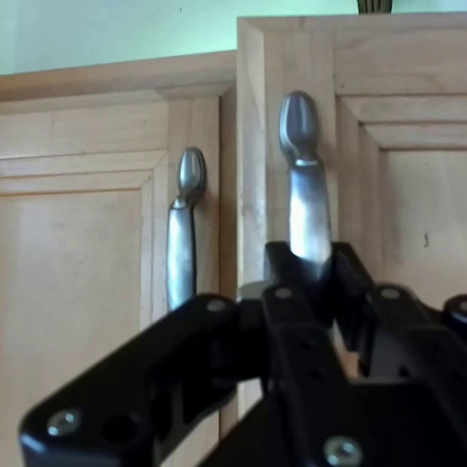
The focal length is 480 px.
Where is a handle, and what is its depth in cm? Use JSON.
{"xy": [311, 237], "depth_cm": 16.2}
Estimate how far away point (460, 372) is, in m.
0.090
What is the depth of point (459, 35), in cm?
19.6
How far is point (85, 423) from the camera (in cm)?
8.2
